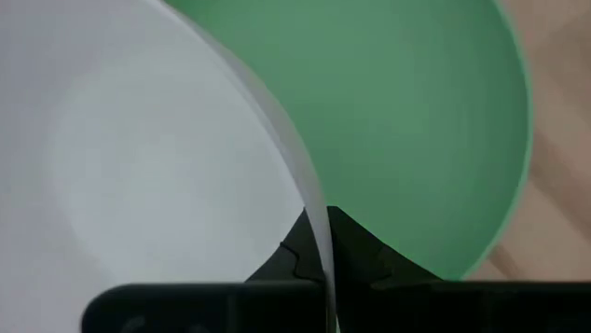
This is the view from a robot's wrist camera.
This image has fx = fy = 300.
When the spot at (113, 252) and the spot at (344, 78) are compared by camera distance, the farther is the spot at (344, 78).
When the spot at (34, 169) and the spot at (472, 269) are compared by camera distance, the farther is the spot at (472, 269).
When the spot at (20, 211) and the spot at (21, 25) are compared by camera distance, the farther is the spot at (20, 211).
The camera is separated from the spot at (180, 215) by 12.9cm.
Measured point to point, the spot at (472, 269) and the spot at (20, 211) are 21.2cm apart.
